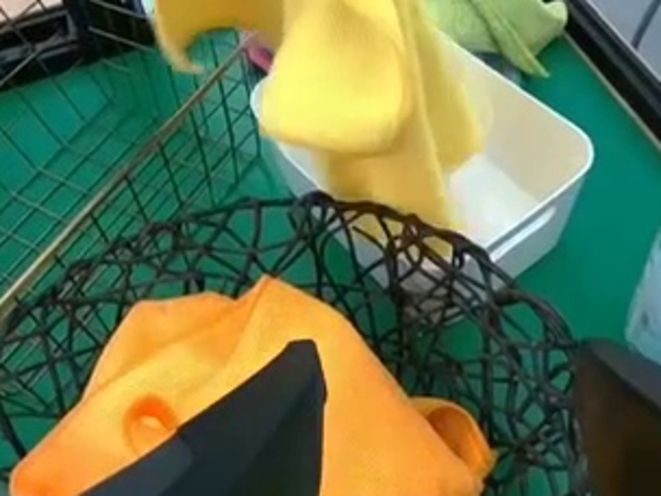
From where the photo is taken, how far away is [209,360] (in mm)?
362

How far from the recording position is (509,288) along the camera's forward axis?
0.33 m

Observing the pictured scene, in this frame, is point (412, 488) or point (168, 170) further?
point (168, 170)

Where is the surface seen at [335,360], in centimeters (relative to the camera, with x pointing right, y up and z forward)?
(0.3, -5.3, 33.3)

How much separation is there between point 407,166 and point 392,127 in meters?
0.09

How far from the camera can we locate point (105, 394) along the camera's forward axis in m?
0.35

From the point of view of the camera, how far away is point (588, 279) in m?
0.45

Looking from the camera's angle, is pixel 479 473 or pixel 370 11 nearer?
pixel 370 11

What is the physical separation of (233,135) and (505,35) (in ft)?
0.74

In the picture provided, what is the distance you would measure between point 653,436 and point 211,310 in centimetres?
32.5

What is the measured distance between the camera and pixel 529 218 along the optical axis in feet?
1.27

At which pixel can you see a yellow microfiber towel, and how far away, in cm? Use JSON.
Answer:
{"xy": [335, 51], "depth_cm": 27.1}

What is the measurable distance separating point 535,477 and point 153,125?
40.9cm

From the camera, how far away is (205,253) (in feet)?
1.30

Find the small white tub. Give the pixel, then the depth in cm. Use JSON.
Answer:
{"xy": [522, 168], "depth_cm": 47.0}

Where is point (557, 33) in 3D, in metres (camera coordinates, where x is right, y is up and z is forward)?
(0.182, 0.172, 0.555)

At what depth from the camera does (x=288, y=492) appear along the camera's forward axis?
3.20 inches

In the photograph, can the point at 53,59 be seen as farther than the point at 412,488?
Yes

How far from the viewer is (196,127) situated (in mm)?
580
